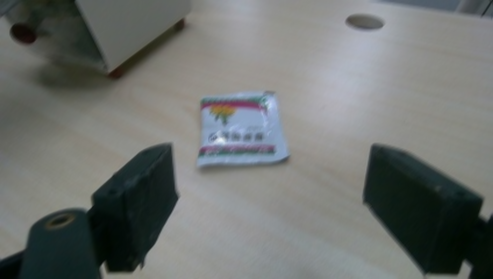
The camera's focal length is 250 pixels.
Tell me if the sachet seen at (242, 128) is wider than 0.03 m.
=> yes
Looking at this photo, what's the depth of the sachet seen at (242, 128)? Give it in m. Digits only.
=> 0.205
